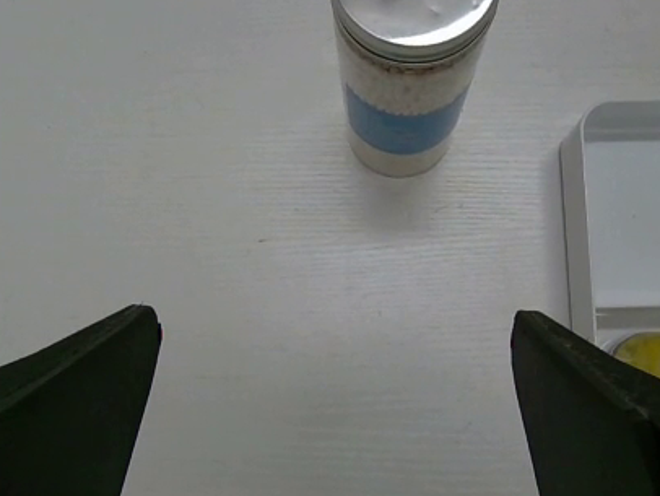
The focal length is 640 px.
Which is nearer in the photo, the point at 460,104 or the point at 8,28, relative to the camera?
the point at 460,104

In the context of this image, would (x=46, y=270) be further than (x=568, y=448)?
Yes

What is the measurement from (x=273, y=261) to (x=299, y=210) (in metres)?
0.03

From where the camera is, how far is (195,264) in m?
0.35

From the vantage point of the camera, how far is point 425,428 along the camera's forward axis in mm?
329

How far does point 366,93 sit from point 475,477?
0.20 m

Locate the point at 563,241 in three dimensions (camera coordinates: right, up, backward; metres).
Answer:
(0.126, 0.003, -0.340)

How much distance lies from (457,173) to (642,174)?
10.0 cm

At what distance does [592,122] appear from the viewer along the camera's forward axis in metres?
0.33

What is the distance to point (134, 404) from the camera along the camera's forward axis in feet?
0.46

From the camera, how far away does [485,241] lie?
343 mm

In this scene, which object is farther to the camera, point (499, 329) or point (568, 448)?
point (499, 329)

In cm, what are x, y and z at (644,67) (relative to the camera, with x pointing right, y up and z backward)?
(17.8, 10.2, -35.3)

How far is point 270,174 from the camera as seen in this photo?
35.9 cm

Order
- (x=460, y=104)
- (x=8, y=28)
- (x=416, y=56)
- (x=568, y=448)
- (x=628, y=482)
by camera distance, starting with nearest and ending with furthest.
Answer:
(x=628, y=482), (x=568, y=448), (x=416, y=56), (x=460, y=104), (x=8, y=28)

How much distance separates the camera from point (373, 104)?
0.26 m

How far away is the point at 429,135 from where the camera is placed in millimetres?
291

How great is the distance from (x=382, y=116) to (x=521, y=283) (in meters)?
0.13

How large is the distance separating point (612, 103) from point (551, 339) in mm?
234

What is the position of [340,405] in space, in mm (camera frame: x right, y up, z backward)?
(6, -83, -334)

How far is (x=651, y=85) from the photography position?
0.35 metres

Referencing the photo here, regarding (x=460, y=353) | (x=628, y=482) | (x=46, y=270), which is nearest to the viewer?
(x=628, y=482)

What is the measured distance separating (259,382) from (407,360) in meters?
0.08
